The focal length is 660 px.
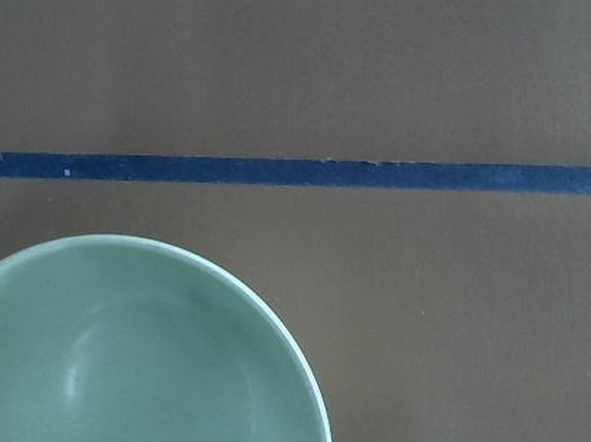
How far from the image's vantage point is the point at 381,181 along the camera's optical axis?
0.247 m

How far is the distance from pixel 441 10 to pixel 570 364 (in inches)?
5.50

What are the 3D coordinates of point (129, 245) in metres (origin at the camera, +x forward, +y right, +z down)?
(0.202, -0.051, 0.008)

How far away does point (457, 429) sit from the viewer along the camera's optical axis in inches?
9.86

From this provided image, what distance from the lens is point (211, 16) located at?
249 millimetres

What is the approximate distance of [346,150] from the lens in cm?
24.8

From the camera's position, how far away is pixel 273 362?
0.226 m

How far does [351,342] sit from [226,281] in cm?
6.9

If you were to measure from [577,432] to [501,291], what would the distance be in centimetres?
5.9

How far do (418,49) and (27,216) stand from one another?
16.3 centimetres

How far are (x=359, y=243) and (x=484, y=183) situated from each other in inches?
2.04

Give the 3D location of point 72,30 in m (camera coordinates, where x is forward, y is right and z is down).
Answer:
(0.253, -0.087, -0.074)

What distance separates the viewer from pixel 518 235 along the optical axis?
0.803ft

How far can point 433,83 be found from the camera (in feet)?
0.800

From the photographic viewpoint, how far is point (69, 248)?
0.663 ft

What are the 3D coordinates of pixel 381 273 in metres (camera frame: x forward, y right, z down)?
(0.249, 0.032, 0.019)

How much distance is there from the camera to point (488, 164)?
244mm

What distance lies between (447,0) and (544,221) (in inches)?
3.54
